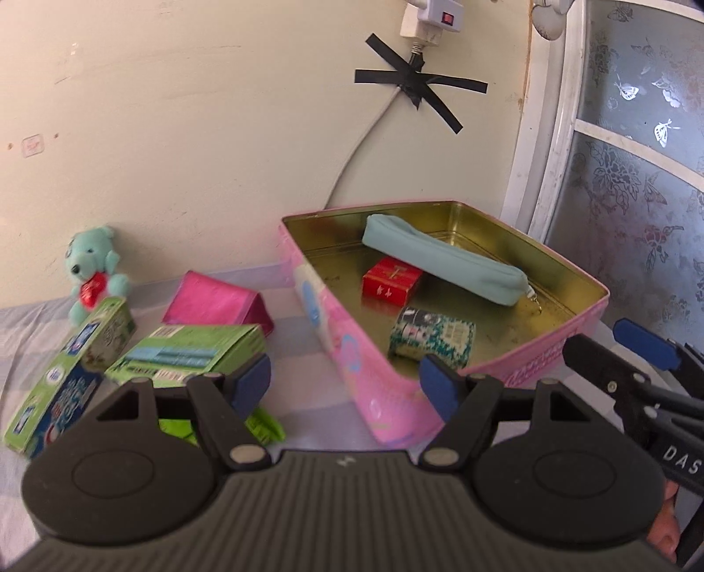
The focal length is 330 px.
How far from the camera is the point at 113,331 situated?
262 mm

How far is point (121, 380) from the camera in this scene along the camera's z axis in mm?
203

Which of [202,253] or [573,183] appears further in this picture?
[573,183]

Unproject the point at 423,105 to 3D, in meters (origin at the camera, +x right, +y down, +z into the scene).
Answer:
(0.114, -0.255, 0.411)

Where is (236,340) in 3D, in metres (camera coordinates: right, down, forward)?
(-0.073, 0.039, 0.214)

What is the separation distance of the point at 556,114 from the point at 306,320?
1.835ft

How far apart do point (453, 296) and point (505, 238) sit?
138mm

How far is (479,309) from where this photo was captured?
37.2cm

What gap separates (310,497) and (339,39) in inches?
16.94

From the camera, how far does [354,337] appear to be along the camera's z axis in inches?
8.96

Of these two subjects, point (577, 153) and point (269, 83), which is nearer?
point (269, 83)

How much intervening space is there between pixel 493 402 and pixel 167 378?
190 mm

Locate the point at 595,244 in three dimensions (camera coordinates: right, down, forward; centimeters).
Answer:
(44.1, -6.8, 45.0)

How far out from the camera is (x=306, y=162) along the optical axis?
39.7cm

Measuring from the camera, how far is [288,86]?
334 millimetres

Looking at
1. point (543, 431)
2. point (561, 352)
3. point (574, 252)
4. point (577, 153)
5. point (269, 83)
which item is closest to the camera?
point (543, 431)

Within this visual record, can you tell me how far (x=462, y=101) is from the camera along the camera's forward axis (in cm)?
42.8

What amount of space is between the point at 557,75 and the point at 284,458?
657mm

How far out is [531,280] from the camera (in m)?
0.408

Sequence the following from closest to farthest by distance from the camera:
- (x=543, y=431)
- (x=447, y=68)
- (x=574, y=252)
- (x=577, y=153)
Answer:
(x=543, y=431), (x=447, y=68), (x=577, y=153), (x=574, y=252)

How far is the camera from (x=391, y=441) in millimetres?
212

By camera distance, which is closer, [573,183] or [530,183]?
[573,183]

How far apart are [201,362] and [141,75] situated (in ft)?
1.035
